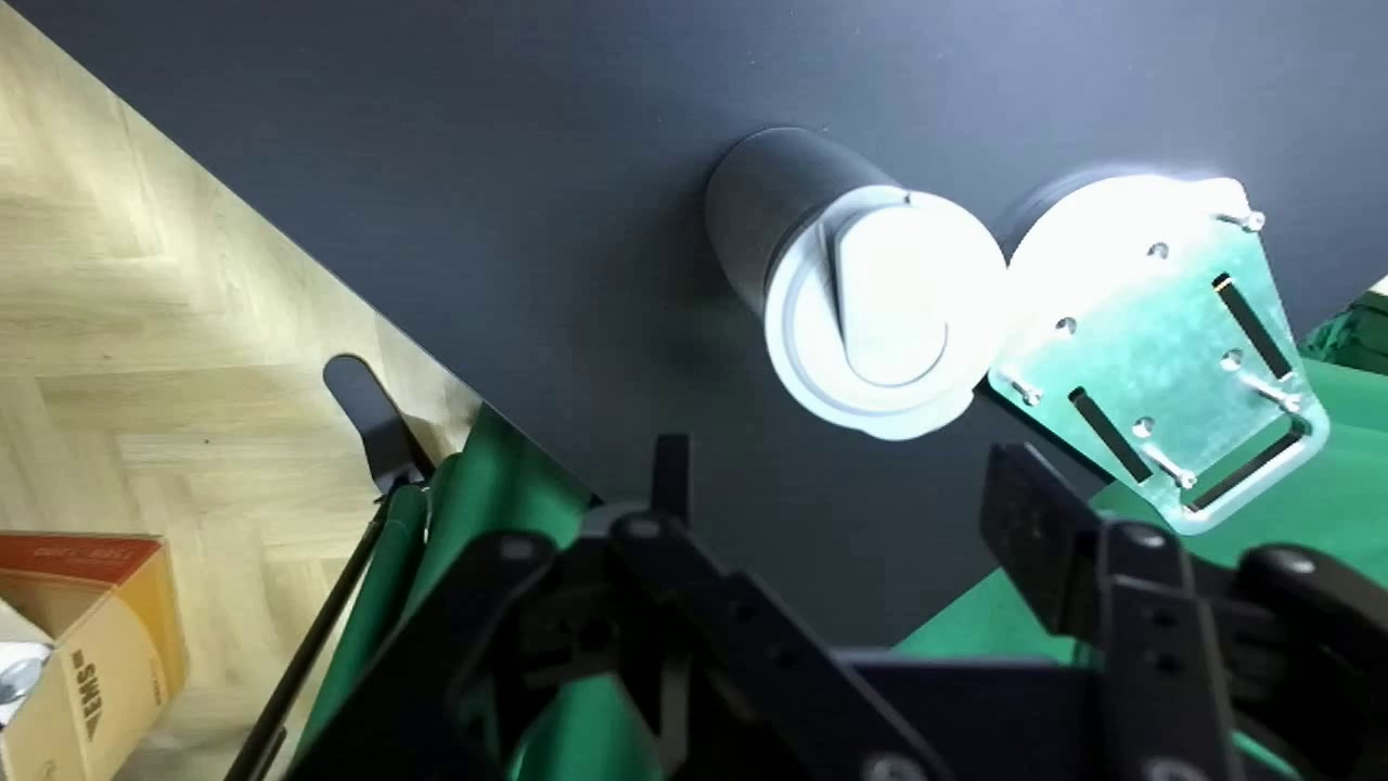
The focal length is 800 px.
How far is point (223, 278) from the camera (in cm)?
123.1
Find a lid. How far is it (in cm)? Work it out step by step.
Pixel: (809, 347)
Endpoints: (847, 426), (924, 193)
Size in pixels = √((924 − 847)² + (426 − 193)²) = 245 px
Real size ≈ 8.6 cm
Depth = focal length × real size ÷ size in pixels = 800 × 8.6 ÷ 245 = 28.1 cm
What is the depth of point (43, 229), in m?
1.19
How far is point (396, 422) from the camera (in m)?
1.32
